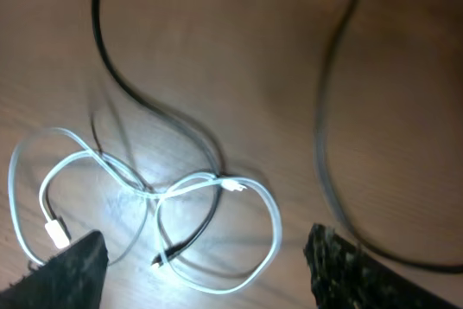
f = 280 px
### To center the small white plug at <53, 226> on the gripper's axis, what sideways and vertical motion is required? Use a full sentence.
The alignment correction needed for the small white plug at <53, 226> in the gripper's frame is 149 millimetres left and 112 millimetres down.

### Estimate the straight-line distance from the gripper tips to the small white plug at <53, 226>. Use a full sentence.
The straight-line distance between the gripper tips and the small white plug at <53, 226> is 243 millimetres.

